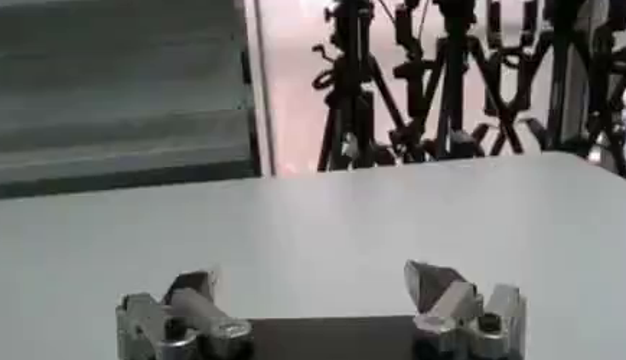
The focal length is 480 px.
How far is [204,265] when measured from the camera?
397 mm

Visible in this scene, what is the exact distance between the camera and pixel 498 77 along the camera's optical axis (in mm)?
1240

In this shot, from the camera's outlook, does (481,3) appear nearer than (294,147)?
Yes

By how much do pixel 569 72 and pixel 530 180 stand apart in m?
0.819

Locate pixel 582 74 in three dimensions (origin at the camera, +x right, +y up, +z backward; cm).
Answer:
(68.1, 26.8, -121.0)

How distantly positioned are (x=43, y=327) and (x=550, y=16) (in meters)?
1.255

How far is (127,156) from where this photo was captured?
3.378ft

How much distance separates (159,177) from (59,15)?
0.512 metres

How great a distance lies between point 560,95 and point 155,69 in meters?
1.074

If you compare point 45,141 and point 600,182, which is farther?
point 45,141

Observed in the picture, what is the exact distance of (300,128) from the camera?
1417 millimetres

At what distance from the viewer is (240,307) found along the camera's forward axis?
33.7 cm

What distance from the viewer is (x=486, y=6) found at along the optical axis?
48.30 inches

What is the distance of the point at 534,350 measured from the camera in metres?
0.273

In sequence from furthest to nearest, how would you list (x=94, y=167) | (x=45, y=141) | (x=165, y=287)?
(x=45, y=141) > (x=94, y=167) > (x=165, y=287)

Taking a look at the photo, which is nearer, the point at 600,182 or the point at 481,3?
the point at 600,182

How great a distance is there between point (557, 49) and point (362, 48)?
1.785 ft

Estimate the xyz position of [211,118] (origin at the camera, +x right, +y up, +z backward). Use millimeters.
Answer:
(-276, 166, -1289)

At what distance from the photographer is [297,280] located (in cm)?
36.5

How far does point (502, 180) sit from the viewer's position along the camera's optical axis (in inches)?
21.06

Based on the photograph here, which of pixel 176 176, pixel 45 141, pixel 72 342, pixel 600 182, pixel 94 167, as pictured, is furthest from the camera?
pixel 176 176

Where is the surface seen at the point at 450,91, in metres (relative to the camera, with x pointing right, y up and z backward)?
(0.339, 0.219, -1.181)

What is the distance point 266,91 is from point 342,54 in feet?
1.026
